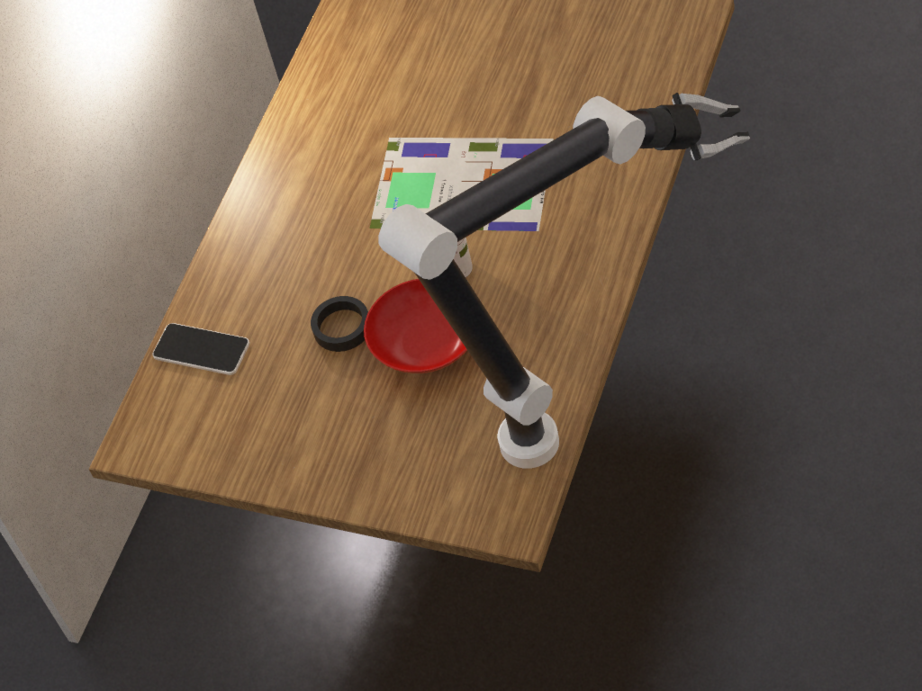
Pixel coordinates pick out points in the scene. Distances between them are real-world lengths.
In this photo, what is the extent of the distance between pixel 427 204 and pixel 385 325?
0.907ft

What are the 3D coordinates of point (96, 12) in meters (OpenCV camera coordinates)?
(-0.639, -0.586, 3.650)

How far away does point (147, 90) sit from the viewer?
387.8 cm

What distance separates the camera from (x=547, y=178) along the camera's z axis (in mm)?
2896

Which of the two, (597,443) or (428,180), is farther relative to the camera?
(597,443)

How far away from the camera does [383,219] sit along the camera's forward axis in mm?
3602

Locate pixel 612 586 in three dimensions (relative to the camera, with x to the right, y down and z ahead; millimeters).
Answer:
(284, 451, 3894)

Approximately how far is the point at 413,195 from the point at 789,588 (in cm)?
101.1

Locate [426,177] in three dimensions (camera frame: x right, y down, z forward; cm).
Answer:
(-6.1, -29.4, 364.5)

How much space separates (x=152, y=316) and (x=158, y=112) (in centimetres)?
40.5

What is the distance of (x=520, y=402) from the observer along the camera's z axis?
3.117m

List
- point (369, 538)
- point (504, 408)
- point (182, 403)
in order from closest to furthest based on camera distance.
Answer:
point (504, 408) < point (182, 403) < point (369, 538)

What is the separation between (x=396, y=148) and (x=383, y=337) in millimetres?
431

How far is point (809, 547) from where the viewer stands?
12.729 ft

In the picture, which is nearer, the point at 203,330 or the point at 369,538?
the point at 203,330

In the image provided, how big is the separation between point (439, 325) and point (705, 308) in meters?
0.966

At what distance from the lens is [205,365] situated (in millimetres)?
3460

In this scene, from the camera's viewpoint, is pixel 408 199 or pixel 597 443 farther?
pixel 597 443

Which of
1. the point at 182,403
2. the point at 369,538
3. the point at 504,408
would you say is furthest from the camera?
the point at 369,538

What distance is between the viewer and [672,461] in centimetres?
403.8

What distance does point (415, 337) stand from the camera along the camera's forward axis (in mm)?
3433

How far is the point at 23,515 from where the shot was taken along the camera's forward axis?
370.9 centimetres

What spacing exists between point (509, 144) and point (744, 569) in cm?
91.4
